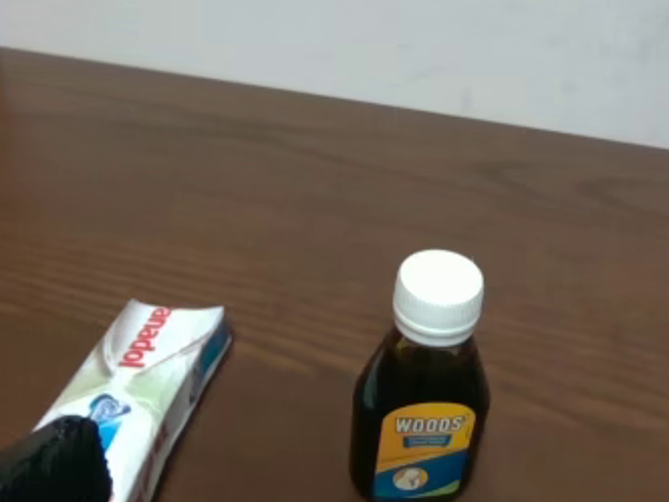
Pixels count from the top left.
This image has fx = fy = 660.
Q1. Ignore everything else; how wide is the white cap at [440, 275]?
A1. 2.9 cm.

Q2. depth from camera for the white cap at [440, 275]
A2. 22.1 cm.

